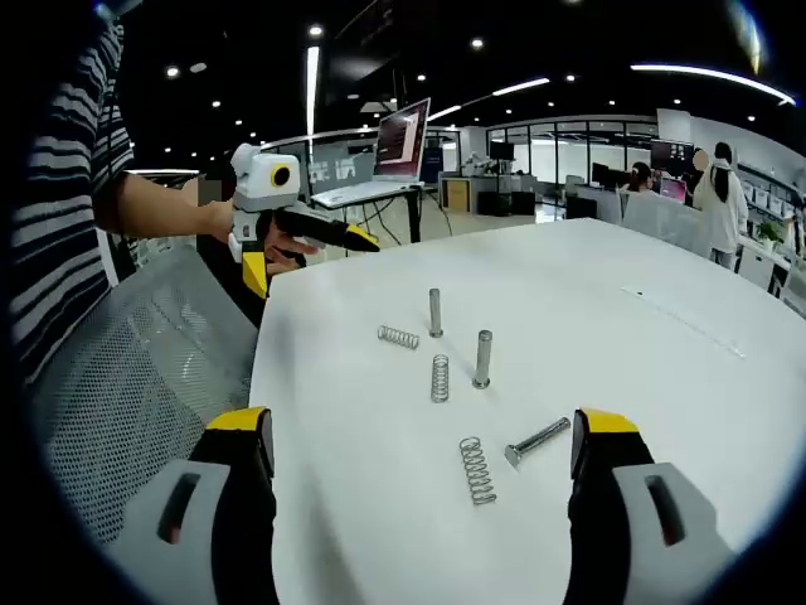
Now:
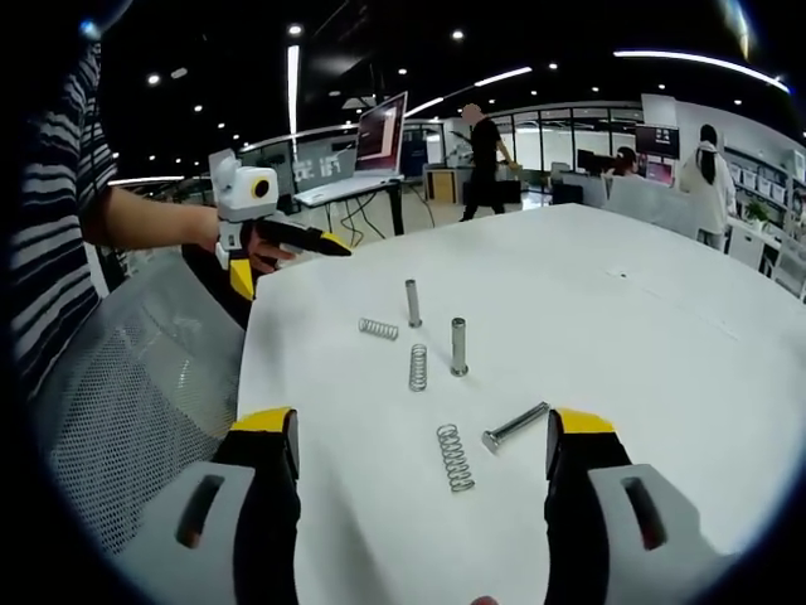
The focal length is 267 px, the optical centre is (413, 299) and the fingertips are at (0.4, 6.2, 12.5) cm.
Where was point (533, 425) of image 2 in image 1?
[555, 438]
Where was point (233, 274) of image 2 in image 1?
[245, 267]
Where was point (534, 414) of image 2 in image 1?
[556, 428]
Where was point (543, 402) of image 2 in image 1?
[564, 418]
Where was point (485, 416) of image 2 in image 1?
[507, 430]
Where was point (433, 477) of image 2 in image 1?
[454, 490]
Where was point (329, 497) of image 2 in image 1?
[345, 507]
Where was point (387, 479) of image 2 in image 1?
[407, 490]
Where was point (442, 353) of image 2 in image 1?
[464, 364]
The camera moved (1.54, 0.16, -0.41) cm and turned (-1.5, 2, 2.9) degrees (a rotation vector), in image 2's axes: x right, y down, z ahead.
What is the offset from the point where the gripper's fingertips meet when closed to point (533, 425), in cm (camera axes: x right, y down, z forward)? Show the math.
Match in image 1: (555, 438)
Lens distortion: too large to triangulate
Depth ~ 17.6 cm
Right of the camera ~ 9.3 cm
Down from the camera ~ 9.8 cm
From the fingertips = (right, down, depth) - fingertips = (9.3, 9.8, 17.6) - (0.4, 6.2, 12.5) = (8.9, 3.6, 5.1) cm
Is that point where the fingertips would close? no
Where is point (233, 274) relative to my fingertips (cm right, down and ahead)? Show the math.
Match in image 1: (245, 267)
Lens distortion: too large to triangulate
Depth ~ 21.9 cm
Right of the camera ~ -17.8 cm
Down from the camera ~ -2.5 cm
From the fingertips = (right, down, depth) - fingertips = (-17.8, -2.5, 21.9) - (0.4, 6.2, 12.5) = (-18.2, -8.7, 9.4) cm
Is that point where the fingertips would close? no
